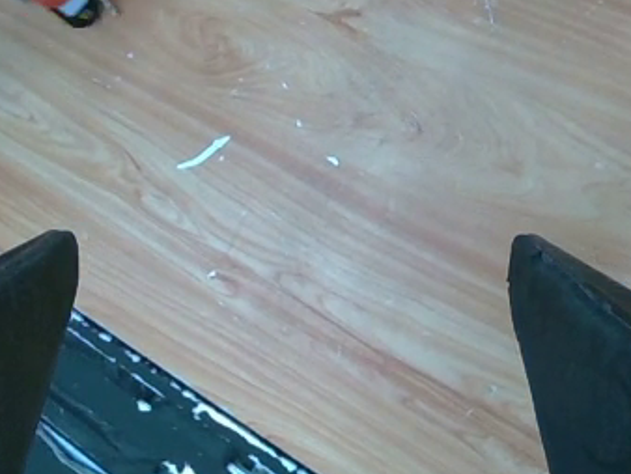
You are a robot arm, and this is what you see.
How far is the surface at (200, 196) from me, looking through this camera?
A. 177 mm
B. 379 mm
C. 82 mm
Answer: B
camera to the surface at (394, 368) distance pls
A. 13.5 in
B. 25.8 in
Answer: A
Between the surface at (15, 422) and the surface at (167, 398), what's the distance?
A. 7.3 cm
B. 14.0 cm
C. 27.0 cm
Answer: C
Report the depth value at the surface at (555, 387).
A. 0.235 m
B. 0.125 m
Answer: B
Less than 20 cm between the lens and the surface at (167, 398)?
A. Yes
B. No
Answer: B
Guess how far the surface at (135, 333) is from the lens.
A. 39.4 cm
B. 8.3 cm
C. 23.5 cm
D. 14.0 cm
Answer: A
